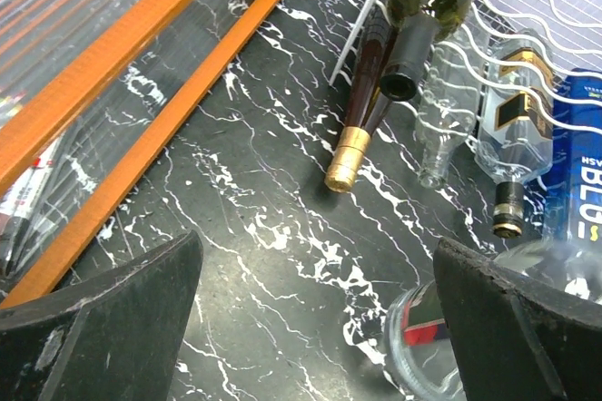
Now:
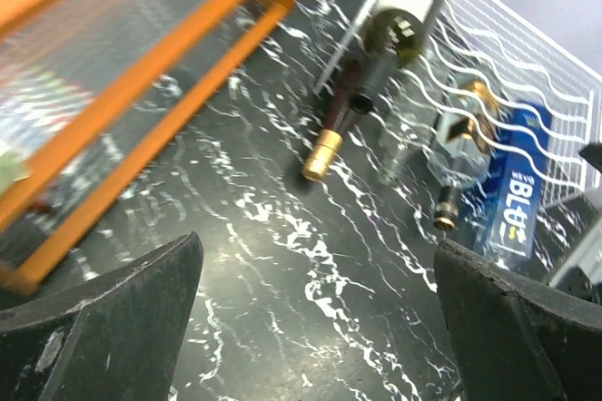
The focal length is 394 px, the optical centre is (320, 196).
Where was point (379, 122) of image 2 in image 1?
[410, 112]
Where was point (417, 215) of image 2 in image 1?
[468, 221]
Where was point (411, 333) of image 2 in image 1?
hidden
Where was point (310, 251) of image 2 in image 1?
[344, 281]
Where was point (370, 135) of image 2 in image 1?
[400, 129]
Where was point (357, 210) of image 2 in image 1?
[396, 223]
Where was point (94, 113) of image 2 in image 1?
[19, 133]
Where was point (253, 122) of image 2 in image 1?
[258, 125]
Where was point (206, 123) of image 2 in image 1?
[200, 133]
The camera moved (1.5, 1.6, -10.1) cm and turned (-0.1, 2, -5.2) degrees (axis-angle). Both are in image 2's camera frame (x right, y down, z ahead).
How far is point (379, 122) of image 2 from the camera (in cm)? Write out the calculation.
In image 1: (410, 112)
Lens distortion: small
Corrected for the turn = (410, 112) rotated by (0.1, -2, 5.2) degrees = (403, 120)
Shift in x = 403 - 379 = 24 px
Pixels from centre = 403 - 320 = 83 px
Depth = (focal length * move right - pixels from centre * move ahead) / shift = (394 * 1.5 - 83 * (-10.1)) / 24 = (591 - (-838.3)) / 24 = 1429.3 / 24 = 59.6 cm
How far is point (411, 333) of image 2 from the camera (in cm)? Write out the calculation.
In image 1: hidden, so can't triangulate
Depth ≈ 49.7 cm
